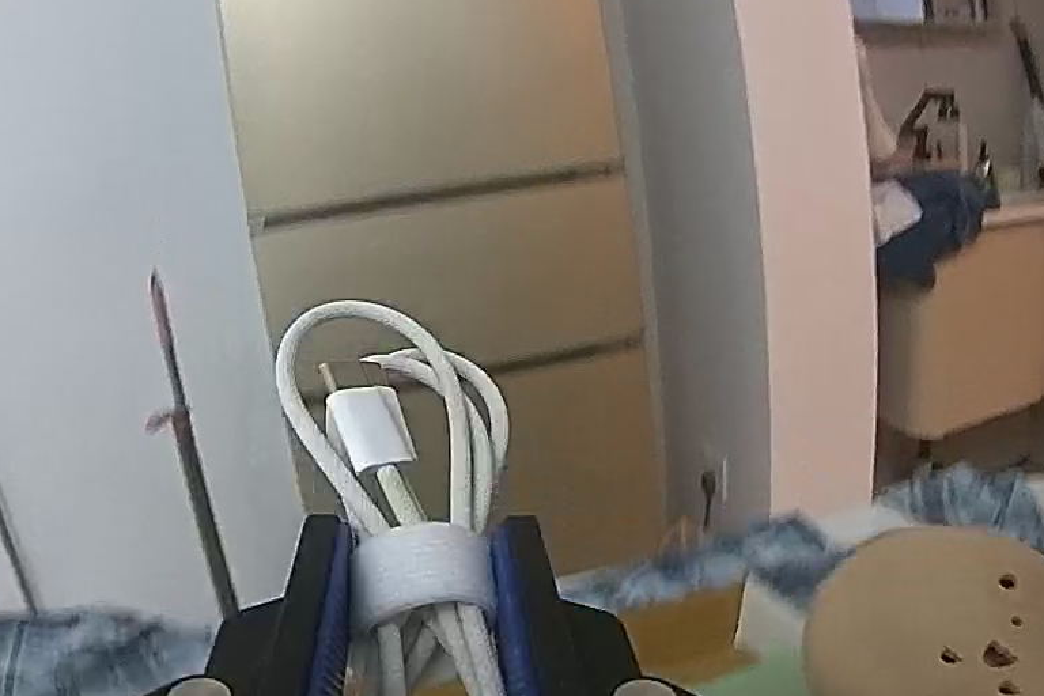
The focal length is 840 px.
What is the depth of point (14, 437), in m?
1.569
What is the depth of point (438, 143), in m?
1.089
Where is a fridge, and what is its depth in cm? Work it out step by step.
Location: (418, 65)
Endpoints: (240, 152), (612, 95)
Apparent span = sqrt((612 - 240)^2 + (152 - 95)^2) = 376 px
Actual span: about 51.2 cm
Distance from the camera = focal length * actual span / apparent span = 840 * 51.2 / 376 = 114.4 cm
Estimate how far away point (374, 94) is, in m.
1.068
